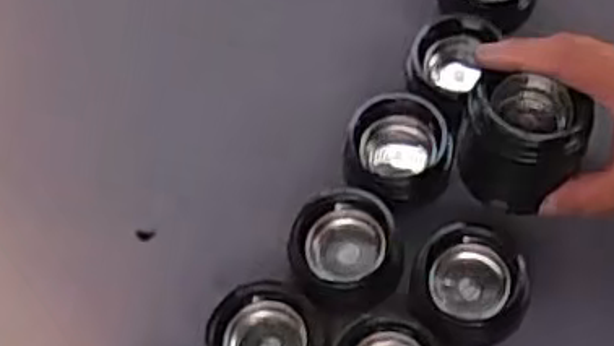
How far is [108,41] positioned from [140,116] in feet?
0.220

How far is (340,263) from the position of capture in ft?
1.908

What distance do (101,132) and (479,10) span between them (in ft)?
1.159

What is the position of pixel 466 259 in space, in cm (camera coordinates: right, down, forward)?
(9.4, 5.1, 56.4)

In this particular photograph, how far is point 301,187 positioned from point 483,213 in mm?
313

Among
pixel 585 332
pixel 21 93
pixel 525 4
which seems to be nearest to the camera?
pixel 585 332

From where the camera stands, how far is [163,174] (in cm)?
84.3

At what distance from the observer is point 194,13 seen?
81.7cm

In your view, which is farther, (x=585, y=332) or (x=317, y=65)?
(x=317, y=65)

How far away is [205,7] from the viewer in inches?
32.12

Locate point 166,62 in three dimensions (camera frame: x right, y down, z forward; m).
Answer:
(-0.117, -0.093, 0.832)

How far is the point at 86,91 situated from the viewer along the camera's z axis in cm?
83.0

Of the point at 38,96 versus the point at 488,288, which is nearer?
the point at 488,288

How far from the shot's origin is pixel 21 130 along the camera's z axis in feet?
2.697

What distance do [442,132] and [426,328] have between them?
0.421ft

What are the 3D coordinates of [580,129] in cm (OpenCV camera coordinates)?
(14.5, -2.3, 50.0)

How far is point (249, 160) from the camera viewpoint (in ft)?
2.782

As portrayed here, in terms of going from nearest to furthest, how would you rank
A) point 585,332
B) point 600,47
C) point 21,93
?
point 600,47 < point 585,332 < point 21,93

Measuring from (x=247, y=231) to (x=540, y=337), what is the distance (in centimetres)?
35.2

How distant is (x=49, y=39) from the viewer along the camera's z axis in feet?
2.681

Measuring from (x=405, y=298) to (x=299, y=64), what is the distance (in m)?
0.323

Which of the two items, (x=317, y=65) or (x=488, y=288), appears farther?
(x=317, y=65)

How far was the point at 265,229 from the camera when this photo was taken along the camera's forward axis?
0.850 metres
